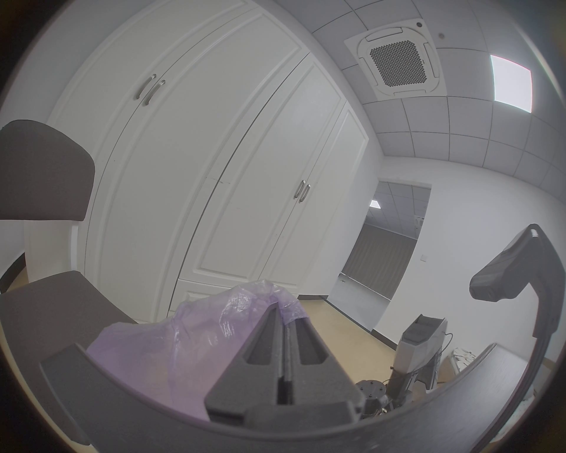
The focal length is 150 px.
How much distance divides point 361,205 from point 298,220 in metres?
1.95

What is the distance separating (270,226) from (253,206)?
0.14m

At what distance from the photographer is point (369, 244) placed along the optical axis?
5.51 meters

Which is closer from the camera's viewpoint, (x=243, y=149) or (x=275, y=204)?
(x=243, y=149)

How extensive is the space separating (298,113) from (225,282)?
0.90 m

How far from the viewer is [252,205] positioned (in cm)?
65.9

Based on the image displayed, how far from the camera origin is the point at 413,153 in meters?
1.95

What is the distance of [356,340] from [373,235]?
510.8 centimetres

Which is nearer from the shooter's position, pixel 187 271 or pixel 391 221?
pixel 187 271

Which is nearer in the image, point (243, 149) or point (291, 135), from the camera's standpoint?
point (243, 149)

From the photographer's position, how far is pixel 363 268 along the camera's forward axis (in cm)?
526.8

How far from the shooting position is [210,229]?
58.0cm

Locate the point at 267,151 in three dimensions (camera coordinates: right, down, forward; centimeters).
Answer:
(-6.5, -33.1, 62.2)

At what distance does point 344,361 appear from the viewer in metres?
1.02

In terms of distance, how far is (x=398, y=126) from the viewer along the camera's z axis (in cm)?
168.8

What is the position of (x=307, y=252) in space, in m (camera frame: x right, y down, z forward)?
(0.162, 0.163, 0.974)

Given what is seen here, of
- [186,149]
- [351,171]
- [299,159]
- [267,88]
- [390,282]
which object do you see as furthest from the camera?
[390,282]

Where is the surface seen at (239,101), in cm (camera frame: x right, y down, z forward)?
(-16.9, -49.4, 48.3)

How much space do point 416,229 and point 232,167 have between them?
609.1 cm

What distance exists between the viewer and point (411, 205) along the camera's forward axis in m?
3.27

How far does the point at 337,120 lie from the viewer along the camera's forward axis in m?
0.80

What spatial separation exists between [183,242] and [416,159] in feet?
10.85

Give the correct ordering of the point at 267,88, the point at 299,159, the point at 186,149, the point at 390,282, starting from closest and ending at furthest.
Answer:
the point at 186,149, the point at 267,88, the point at 299,159, the point at 390,282
